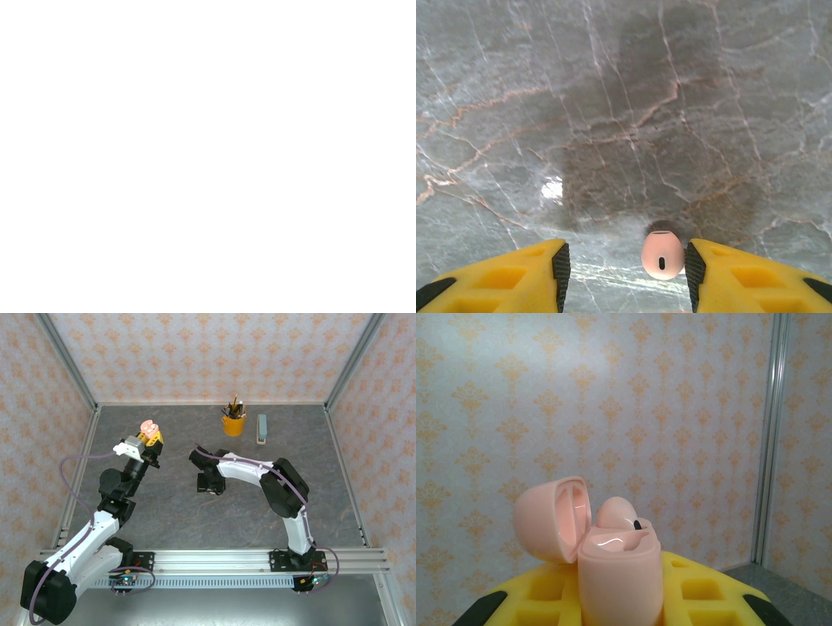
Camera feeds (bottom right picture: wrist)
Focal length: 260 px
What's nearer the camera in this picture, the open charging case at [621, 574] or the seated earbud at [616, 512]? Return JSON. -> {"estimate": "open charging case"}
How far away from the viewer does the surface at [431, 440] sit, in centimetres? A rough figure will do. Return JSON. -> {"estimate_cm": 46}
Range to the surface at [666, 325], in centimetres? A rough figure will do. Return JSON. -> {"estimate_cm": 64}
